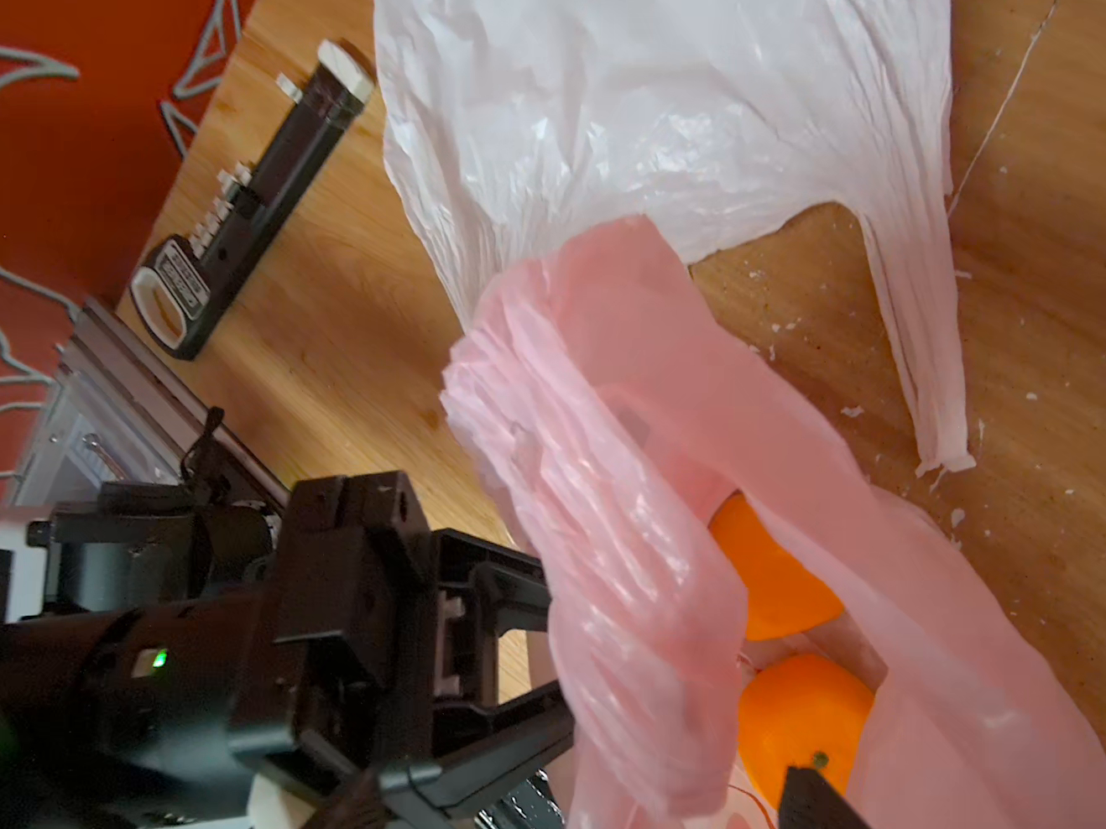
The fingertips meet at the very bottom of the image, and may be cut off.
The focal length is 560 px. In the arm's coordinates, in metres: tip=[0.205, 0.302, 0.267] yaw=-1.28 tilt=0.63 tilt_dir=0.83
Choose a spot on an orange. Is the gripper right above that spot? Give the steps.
Orange: at (805, 701)
Going straight down, the gripper lands at: (596, 791)
Gap right in the picture ≈ 0.035 m
Gap up in the picture ≈ -0.037 m (as if seen from straight overhead; perspective puts the point's pixel above the landing spot)
Picture right, in the arm's axes = (cos(yaw), sin(yaw)) = (cos(-1.28), sin(-1.28)) = (0.287, -0.958)
Picture up, in the arm's axes = (-sin(yaw), cos(yaw)) = (0.958, 0.287)
Move = gap right × picture right + gap up × picture up = 0.035 × (0.287, -0.958) + (-0.037) × (0.958, 0.287) = (-0.025, -0.044) m
New position = tip + move = (0.205, 0.302) + (-0.025, -0.044) = (0.180, 0.258) m
Distance to move = √((-0.025)² + (-0.044)²) = 0.051 m
Lined up (within 0.02 m)? 0.051 ≥ 0.02, so no
